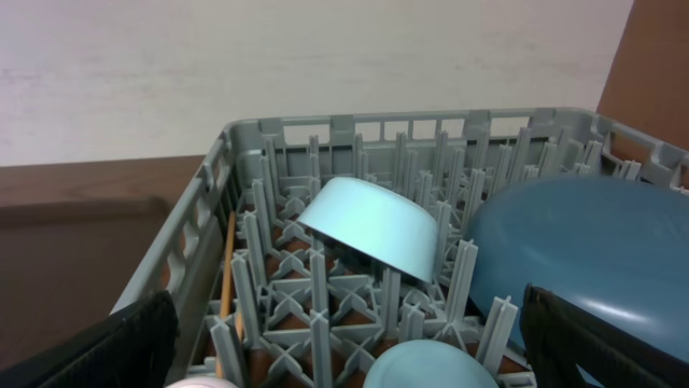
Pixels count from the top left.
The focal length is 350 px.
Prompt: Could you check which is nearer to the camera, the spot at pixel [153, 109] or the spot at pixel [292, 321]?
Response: the spot at pixel [292, 321]

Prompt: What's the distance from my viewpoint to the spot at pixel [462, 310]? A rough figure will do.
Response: Estimated at 27 centimeters.

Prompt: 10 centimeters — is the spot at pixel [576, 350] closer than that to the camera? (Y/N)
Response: Y

